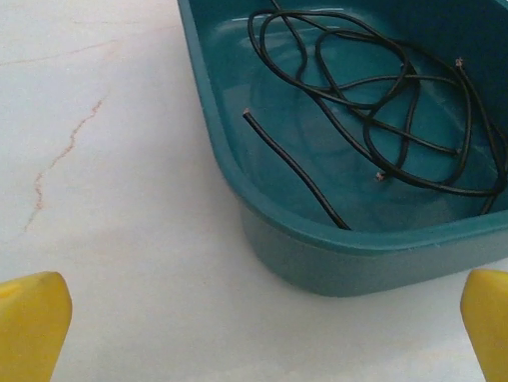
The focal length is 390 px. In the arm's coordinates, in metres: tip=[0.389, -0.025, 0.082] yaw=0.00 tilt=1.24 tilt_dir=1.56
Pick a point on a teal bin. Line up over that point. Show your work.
Teal bin: pixel (413, 235)
Going straight down, the gripper lands at: (260, 375)
Error right in the image ≈ 0.041 m
Error up in the image ≈ 0.017 m
Image right, in the arm's axes = (cos(yaw), sin(yaw)) = (cos(0.00), sin(0.00)) = (1.000, 0.000)
Image up, in the arm's axes = (-sin(yaw), cos(yaw)) = (0.000, 1.000)
Move = error right × image right + error up × image up = 0.041 × (1.000, 0.000) + 0.017 × (0.000, 1.000) = (0.041, 0.017) m
Goal = tip + move = (0.389, -0.025) + (0.041, 0.017) = (0.430, -0.008) m
Distance to move = √(0.041² + 0.017²) = 0.044 m
Lined up before the move (within 0.02 m)? 0.044 ≥ 0.02, so no
